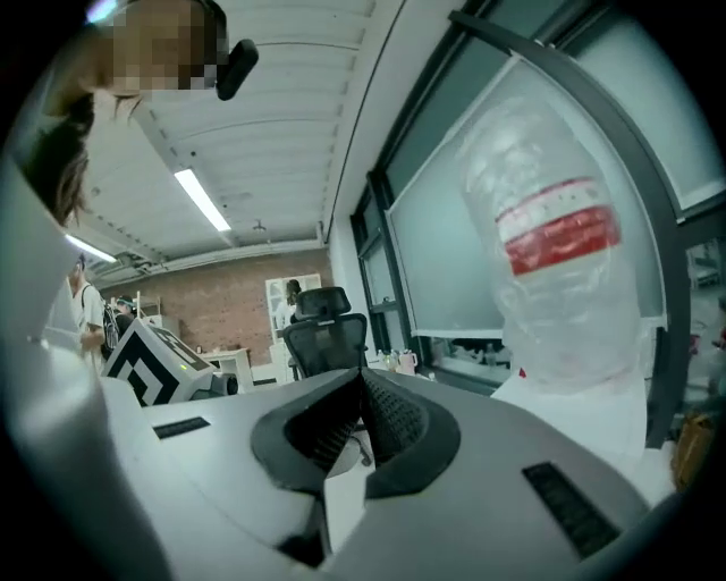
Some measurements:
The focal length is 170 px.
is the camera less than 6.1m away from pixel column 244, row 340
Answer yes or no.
Yes.
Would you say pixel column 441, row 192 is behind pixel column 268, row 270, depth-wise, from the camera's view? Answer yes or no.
No.
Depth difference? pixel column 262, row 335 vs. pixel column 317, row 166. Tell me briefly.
Around 1.05m, I think.
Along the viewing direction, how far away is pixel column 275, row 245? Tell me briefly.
About 3.03m.
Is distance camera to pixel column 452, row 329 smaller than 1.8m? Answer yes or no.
Yes.
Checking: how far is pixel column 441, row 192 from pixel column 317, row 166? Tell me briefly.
Roughly 1.64m.
